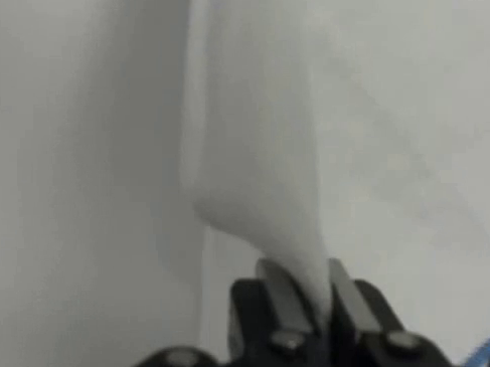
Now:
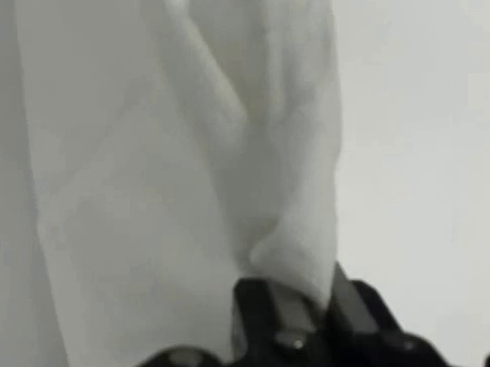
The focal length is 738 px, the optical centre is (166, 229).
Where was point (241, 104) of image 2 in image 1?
moved
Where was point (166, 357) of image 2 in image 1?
on the gripper
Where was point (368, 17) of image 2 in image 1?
out of view
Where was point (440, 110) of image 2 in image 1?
out of view
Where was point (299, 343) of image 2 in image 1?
on the gripper
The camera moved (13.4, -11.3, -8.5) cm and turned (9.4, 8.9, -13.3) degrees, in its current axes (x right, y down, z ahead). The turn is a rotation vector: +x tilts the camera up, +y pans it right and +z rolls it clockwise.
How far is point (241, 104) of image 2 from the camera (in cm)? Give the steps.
Same point in image 1: it moved, so can't triangulate
Estimated depth ≈ 16.2 cm
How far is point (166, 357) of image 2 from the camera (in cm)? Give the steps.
Same point in image 1: it moves with the camera, so can't triangulate
Estimated depth ≈ 12.2 cm
